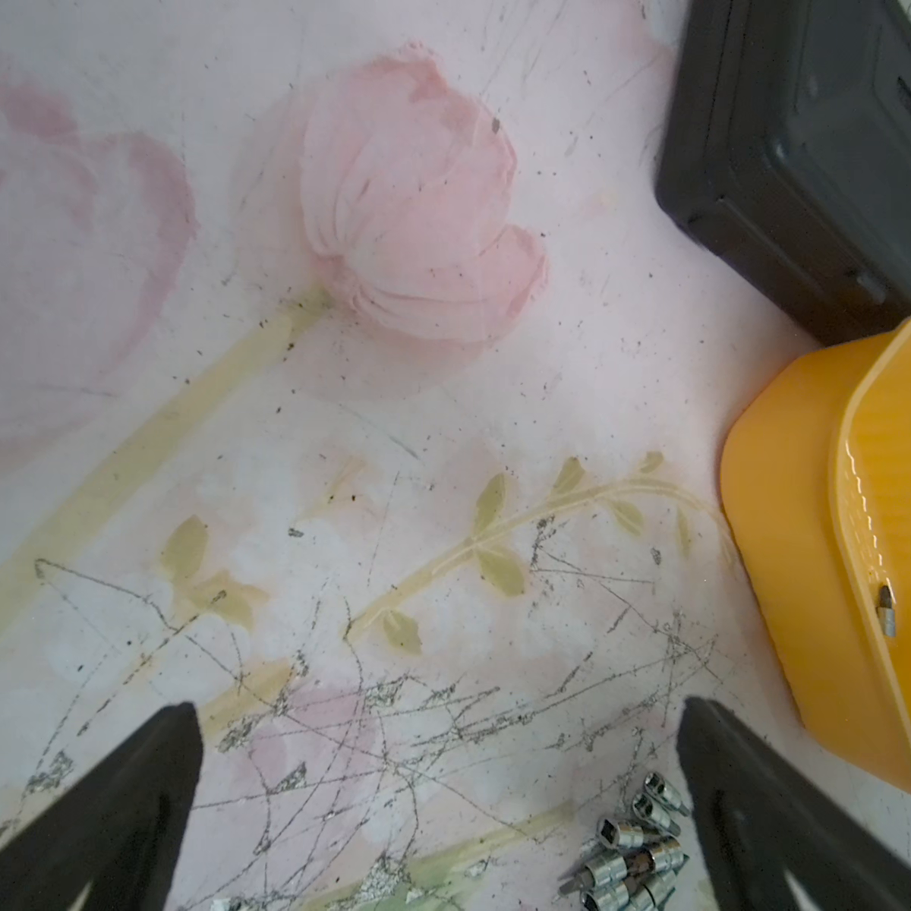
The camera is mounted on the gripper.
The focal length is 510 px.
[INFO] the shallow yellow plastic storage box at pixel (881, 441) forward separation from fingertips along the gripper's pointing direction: 23.7 centimetres
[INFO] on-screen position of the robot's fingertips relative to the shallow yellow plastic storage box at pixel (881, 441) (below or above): below
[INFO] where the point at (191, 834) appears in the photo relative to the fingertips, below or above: below
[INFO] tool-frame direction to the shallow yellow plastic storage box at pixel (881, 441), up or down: down
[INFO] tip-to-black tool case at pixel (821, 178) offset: right by 17.1 centimetres / up by 8.4 centimetres / forward by 19.2 centimetres
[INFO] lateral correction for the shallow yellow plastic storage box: right by 29.0 centimetres
